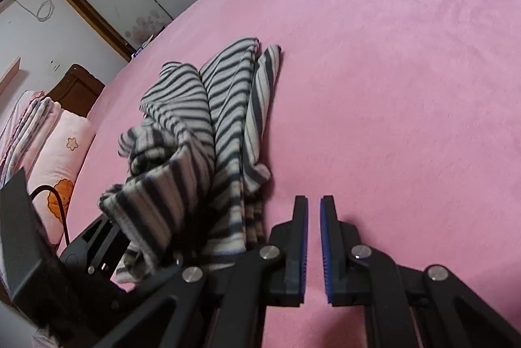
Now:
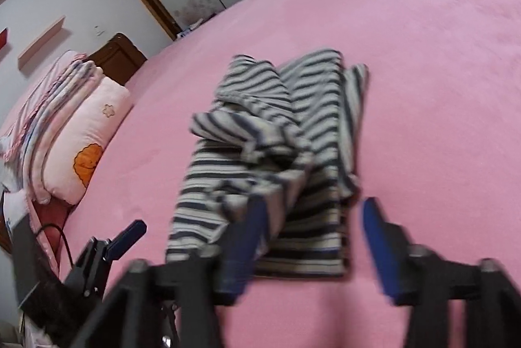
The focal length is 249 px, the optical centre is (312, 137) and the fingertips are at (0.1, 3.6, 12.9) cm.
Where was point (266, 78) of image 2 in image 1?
[185, 81]
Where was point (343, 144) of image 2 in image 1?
[248, 133]
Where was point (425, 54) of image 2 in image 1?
[342, 20]
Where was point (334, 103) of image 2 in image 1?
[241, 91]
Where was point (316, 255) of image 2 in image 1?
[223, 259]
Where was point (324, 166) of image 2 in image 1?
[228, 160]
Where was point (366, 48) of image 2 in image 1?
[285, 30]
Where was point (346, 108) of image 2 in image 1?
[254, 93]
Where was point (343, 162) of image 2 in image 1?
[247, 153]
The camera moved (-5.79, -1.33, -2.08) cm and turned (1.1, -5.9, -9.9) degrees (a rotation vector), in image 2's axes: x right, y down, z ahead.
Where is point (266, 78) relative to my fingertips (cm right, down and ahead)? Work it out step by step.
Same point in image 1: (185, 81)
Lens distortion: too large to triangulate
Estimated depth ≈ 34.0 cm
Right of the camera ≈ -6.5 cm
Down from the camera ≈ -8.2 cm
From the fingertips = (right, down, depth) - fingertips = (-6.5, -8.2, 34.0) - (0.1, 3.6, 12.9) = (-6.6, -11.8, 21.1) cm
If I closed now, would that point be between the fingertips? no
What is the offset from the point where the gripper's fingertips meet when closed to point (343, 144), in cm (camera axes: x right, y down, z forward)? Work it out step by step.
Same point in image 1: (248, 133)
Lens distortion: small
Corrected for the turn = (248, 133) rotated by (-1.1, 5.9, 9.9) degrees = (276, 129)
Shift in x = 276 - 343 = -67 px
Pixels from centre = 276 - 312 = -36 px
Depth = (focal length × move right - pixels from centre × move ahead) / shift = (249 × (-5.79) - (-36) × (-2.08)) / (-67) = (-1441.71 - 74.88) / (-67) = -1516.59 / (-67) = 22.6 cm
Right of the camera = (x - centre x) × depth / focal length = (343 - 312) × 22.6 / 249 = 2.8 cm
Down from the camera = (y - centre y) × depth / focal length = (144 - 137) × 22.6 / 249 = 0.6 cm
From the fingertips = (right, down, depth) - fingertips = (2.8, 0.6, 22.6) - (0.1, 3.6, 12.9) = (2.7, -3.0, 9.7) cm
If I closed now, would that point be between the fingertips? no
